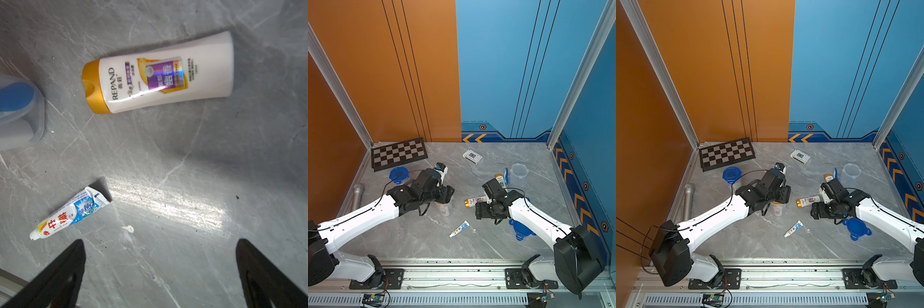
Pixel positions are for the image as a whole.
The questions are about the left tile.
end-effector offset to the purple-label bottle near (159, 72):
Left by 2 mm, up by 79 mm, forward by 71 mm
